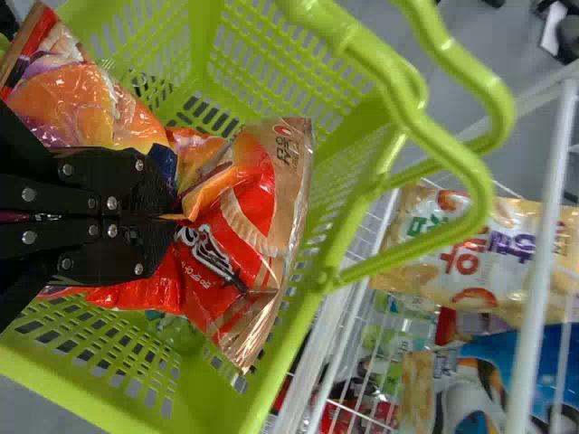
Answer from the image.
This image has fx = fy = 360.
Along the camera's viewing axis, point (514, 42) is 1.83 metres out.
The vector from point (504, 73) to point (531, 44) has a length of 0.28 metres.
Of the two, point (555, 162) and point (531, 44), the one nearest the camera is point (555, 162).
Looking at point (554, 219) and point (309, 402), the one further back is point (309, 402).
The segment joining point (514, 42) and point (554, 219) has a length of 2.05 metres.
